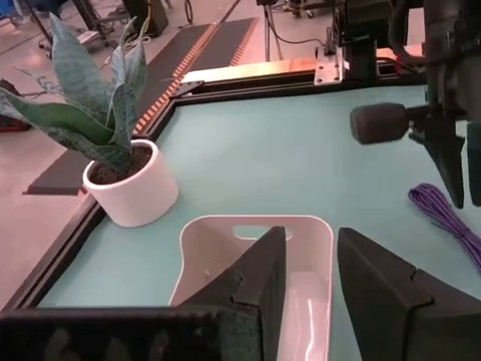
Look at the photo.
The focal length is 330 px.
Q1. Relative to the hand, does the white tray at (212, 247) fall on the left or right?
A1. left

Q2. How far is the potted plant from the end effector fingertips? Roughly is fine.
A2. 0.36 m

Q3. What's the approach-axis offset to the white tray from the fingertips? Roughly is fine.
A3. 0.20 m

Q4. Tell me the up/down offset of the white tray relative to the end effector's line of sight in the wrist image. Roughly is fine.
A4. 0.12 m down

